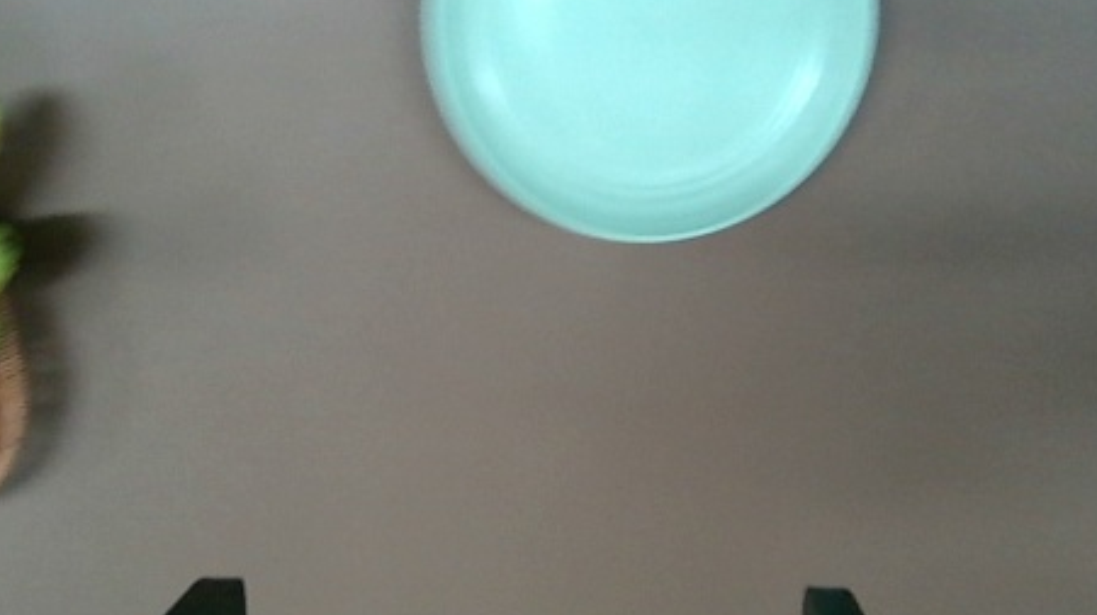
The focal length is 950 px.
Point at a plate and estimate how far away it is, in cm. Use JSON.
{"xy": [650, 13], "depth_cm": 43.7}
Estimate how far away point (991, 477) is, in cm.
52.9
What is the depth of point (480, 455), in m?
0.527
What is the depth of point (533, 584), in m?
0.557
